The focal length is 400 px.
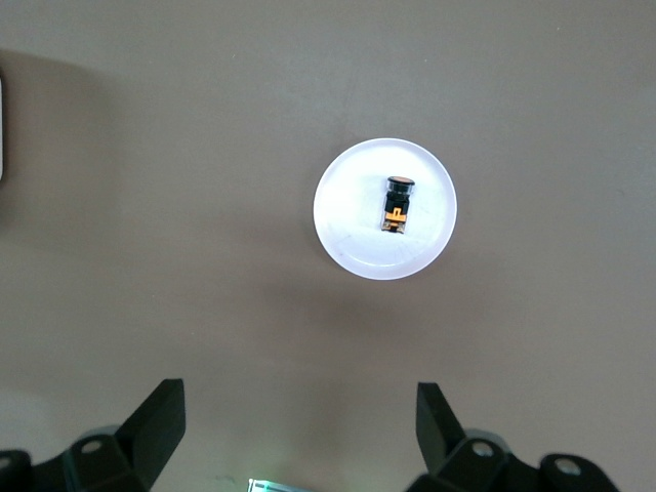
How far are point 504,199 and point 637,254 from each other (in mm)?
198

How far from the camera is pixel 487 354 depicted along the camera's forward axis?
573 mm

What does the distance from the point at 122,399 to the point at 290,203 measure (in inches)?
16.28

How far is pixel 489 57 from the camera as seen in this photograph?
0.485 m

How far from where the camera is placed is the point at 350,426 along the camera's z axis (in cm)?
61.1

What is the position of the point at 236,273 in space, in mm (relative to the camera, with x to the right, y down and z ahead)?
(-134, 36, 564)

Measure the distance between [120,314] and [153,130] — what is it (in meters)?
0.274

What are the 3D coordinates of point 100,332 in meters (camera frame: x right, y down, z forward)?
(-0.347, 0.129, 0.595)

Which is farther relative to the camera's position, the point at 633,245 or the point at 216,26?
the point at 633,245

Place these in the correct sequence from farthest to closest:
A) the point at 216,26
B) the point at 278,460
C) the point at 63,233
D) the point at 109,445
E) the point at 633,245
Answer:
the point at 278,460 > the point at 63,233 > the point at 633,245 > the point at 216,26 > the point at 109,445

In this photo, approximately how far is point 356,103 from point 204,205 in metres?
0.245

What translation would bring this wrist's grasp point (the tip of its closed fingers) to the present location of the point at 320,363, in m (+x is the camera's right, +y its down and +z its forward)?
(-0.005, 0.112, 0.426)

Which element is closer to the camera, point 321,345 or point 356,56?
point 356,56

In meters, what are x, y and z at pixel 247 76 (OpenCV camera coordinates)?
(-0.106, -0.219, 0.504)

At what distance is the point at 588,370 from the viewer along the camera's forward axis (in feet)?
1.875

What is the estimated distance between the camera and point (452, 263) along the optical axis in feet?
1.791

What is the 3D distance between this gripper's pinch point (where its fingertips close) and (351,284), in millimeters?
398

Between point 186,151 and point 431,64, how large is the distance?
0.336 meters

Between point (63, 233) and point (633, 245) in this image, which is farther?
point (63, 233)

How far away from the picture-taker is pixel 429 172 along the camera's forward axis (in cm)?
51.2

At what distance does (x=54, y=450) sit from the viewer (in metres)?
0.649

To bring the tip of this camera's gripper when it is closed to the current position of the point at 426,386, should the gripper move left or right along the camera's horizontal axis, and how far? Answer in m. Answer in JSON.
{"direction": "right", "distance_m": 0.045}

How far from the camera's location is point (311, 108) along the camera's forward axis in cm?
50.9

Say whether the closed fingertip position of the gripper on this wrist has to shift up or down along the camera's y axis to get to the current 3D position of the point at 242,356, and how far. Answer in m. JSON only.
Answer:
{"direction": "down", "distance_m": 0.103}

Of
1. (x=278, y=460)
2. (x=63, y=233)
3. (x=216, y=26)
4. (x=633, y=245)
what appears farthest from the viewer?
(x=278, y=460)

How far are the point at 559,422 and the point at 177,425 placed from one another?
633mm

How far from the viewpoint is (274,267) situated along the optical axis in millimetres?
560
